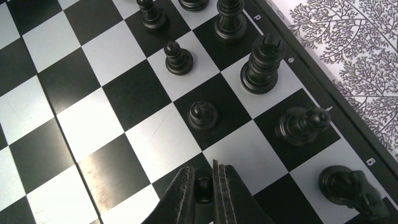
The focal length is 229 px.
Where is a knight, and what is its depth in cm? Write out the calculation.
Location: (349, 188)
Endpoints: (320, 173), (384, 205)
Apparent size = √((384 − 320)² + (205 − 173)²) = 72 px
Real size ≈ 3.1 cm
Depth = focal length × real size ÷ apparent size = 229 × 3.1 ÷ 72 = 9.9 cm
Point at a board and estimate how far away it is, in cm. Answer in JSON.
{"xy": [41, 75], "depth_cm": 14.1}
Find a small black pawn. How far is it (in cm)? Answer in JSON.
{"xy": [204, 184], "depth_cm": 8.6}
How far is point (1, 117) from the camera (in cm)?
13.8
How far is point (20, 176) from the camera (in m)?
0.128
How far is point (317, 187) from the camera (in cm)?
11.0
